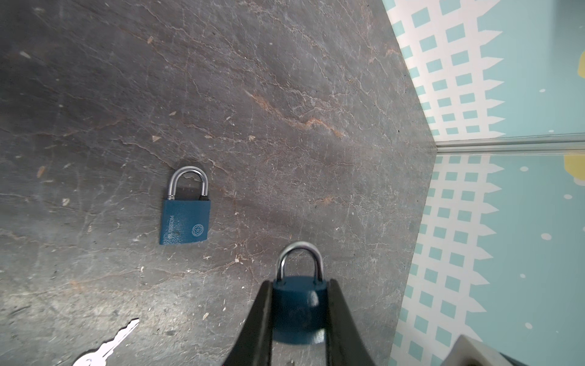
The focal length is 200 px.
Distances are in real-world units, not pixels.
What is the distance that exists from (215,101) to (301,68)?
0.127m

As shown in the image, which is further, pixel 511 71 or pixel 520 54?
pixel 511 71

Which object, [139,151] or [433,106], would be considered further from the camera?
[433,106]

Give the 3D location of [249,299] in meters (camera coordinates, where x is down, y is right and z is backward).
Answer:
(0.132, -0.055, -0.236)

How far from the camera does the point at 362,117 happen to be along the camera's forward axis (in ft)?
1.215

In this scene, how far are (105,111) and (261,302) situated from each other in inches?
6.69

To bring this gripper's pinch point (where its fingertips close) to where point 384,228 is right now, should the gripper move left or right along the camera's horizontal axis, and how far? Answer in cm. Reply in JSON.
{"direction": "right", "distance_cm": 19.6}

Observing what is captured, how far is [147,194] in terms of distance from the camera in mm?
168

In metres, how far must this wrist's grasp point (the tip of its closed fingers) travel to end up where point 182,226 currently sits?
0.125

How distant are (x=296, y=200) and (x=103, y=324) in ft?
0.669

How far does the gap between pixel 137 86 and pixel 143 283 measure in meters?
0.149

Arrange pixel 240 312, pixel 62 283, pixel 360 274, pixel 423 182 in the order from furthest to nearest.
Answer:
pixel 423 182
pixel 360 274
pixel 240 312
pixel 62 283

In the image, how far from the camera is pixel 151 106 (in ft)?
0.545

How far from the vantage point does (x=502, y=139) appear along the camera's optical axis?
0.589 m

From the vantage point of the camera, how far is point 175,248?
183 mm

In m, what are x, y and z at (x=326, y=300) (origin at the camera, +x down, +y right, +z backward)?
(0.047, 0.012, -0.083)

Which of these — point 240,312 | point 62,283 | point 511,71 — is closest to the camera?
point 62,283

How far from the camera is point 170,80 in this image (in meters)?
0.174

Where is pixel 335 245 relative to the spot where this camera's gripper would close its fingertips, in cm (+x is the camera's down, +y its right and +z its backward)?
(5.5, 6.6, -24.4)

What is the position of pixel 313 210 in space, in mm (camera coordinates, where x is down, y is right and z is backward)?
(46, 25, -298)

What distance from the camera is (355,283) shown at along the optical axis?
38.6 centimetres

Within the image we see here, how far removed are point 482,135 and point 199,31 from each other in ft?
2.549

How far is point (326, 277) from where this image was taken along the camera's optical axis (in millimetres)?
325

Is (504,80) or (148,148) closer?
(148,148)

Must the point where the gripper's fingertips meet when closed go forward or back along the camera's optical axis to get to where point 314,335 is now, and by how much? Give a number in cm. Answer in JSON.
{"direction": "back", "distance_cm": 3.0}

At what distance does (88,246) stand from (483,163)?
0.860 m

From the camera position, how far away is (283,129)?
0.837 ft
